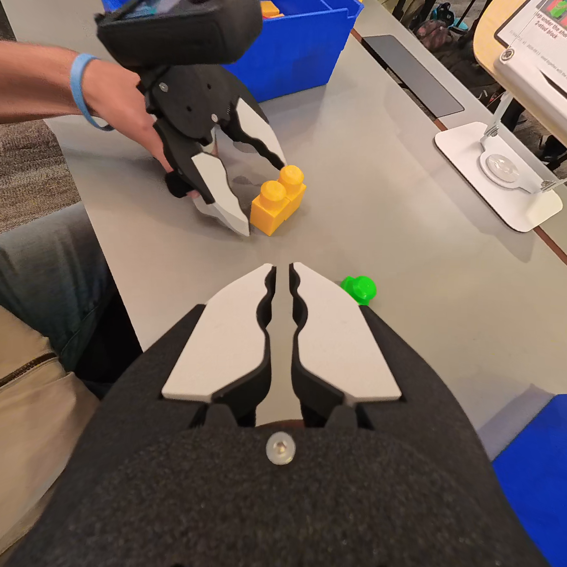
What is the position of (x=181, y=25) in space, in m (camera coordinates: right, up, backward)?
(-0.057, 0.146, -0.134)

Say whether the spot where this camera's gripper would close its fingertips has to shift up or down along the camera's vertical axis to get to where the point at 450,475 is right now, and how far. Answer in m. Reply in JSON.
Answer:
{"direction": "down", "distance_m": 0.049}

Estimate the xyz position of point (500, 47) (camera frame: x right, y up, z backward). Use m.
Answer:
(0.282, 0.307, -0.309)

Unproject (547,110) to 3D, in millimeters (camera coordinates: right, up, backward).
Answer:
(318, 209, -287)

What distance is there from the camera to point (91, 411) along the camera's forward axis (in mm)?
275

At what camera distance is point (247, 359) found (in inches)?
2.85

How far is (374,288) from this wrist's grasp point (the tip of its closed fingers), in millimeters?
142

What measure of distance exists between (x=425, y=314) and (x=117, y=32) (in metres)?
0.374

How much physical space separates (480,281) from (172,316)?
0.397 metres

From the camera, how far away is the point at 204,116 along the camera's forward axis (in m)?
0.205

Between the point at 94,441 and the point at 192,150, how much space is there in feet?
0.714

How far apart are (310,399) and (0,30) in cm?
236.4

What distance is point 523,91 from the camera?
0.298 m

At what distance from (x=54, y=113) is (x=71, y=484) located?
1.122 ft

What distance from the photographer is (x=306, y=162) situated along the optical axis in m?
0.350

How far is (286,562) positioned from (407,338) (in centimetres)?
28.2

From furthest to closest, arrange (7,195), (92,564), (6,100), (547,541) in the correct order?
(7,195)
(6,100)
(547,541)
(92,564)

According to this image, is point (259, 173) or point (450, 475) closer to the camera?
point (450, 475)

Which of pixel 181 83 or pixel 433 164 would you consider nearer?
pixel 181 83

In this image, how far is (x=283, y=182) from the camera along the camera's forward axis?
0.860 feet

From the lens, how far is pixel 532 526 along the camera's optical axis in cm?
16.8

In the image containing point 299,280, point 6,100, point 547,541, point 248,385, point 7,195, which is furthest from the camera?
point 7,195

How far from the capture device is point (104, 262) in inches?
17.22

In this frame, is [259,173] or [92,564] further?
[259,173]

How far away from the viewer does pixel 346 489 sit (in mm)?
44

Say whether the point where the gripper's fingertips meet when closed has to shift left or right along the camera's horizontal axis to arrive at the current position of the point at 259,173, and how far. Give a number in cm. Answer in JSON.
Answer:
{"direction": "left", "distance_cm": 3.3}

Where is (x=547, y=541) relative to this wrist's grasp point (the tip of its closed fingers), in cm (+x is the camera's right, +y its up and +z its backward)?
(17.2, -17.7, -1.1)
